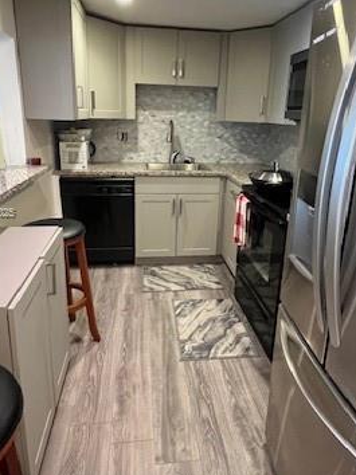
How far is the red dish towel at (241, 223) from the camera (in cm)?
253.9
